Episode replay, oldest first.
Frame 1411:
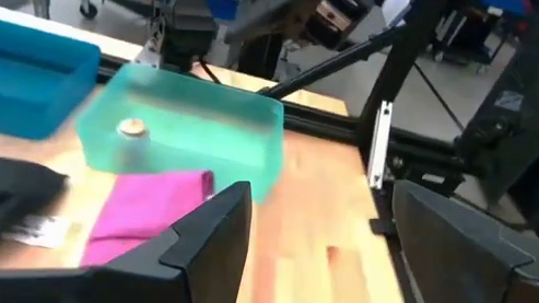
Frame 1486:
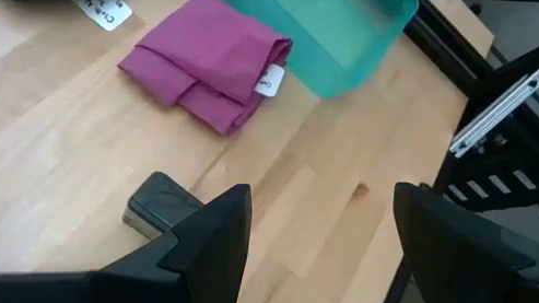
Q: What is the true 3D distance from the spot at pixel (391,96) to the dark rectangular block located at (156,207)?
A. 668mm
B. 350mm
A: B. 350mm
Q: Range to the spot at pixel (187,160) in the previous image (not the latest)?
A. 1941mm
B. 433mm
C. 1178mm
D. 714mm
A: B. 433mm
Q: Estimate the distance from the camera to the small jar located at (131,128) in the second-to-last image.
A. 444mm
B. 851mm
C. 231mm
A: A. 444mm
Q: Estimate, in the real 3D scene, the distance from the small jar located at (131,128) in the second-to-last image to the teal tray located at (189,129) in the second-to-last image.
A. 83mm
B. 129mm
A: B. 129mm
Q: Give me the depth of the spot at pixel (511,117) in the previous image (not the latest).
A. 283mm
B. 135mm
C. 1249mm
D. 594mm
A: D. 594mm
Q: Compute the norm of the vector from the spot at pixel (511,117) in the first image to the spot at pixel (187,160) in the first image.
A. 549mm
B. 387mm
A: A. 549mm
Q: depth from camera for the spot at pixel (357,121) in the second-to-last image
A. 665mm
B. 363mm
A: A. 665mm
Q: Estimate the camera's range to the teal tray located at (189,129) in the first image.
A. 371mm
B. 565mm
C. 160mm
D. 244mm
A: B. 565mm
